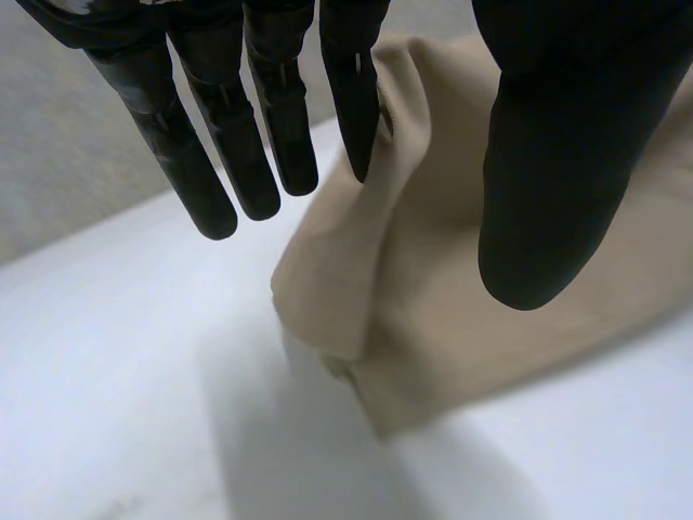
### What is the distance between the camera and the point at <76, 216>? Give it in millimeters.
Estimated at 647 mm.

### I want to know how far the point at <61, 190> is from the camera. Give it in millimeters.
It's about 626 mm away.

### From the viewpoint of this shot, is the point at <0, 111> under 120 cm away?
Yes.

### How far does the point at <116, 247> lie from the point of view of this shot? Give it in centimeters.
It's roughly 53.9 cm from the lens.

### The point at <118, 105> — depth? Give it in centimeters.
I'd estimate 61.7 cm.

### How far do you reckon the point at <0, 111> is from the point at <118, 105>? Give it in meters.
They're about 0.142 m apart.

